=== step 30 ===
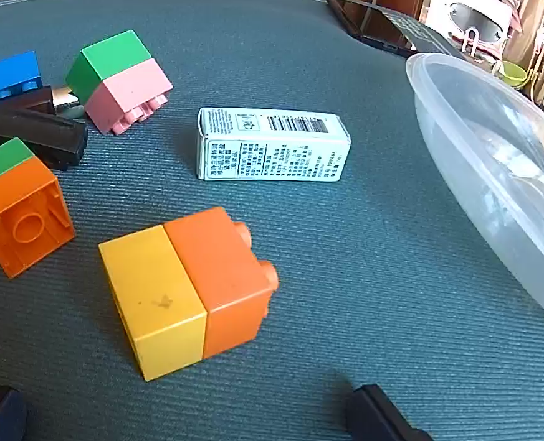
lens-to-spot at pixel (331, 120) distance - 168 millimetres
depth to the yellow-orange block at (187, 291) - 89 millimetres
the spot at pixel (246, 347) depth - 114 millimetres
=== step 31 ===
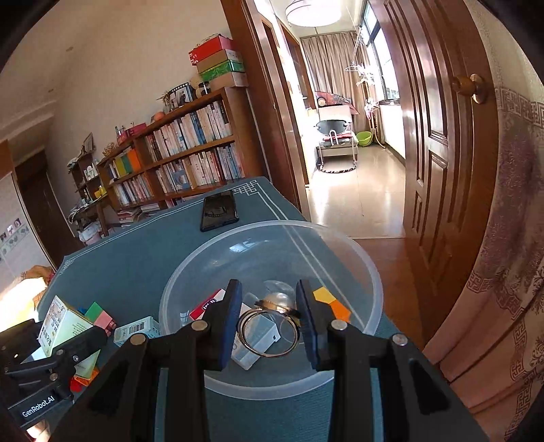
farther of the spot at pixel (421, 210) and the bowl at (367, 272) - the spot at pixel (421, 210)
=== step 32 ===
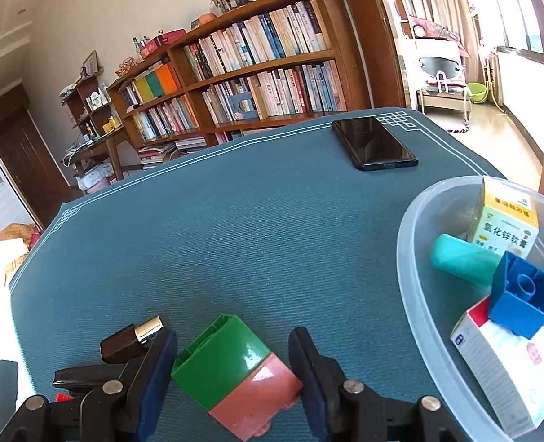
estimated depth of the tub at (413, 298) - 112 millimetres
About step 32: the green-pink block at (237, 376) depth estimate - 80 millimetres
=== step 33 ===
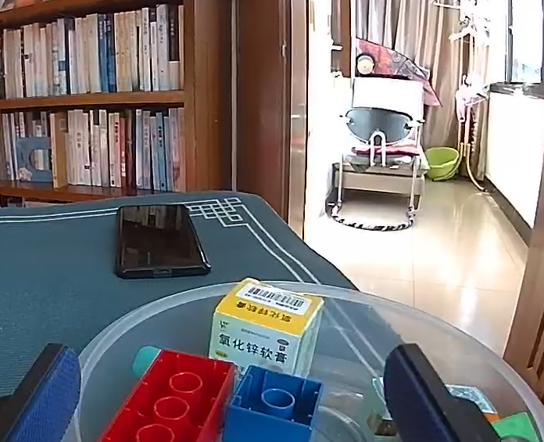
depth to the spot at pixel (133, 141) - 1158 millimetres
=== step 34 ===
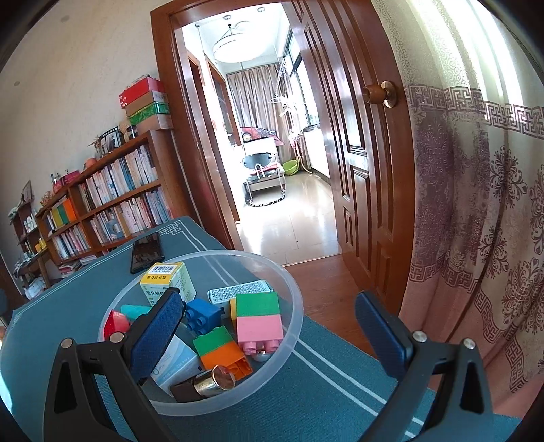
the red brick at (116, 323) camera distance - 145 millimetres
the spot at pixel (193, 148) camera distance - 1060 millimetres
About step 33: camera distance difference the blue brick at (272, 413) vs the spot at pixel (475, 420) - 83 millimetres
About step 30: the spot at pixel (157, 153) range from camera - 170 millimetres
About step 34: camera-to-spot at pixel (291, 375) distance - 142 millimetres
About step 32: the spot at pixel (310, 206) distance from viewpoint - 263 millimetres
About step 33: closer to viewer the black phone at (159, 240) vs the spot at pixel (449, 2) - the black phone at (159, 240)
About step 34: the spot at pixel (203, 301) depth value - 191 millimetres
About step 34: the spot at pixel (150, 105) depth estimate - 794 millimetres
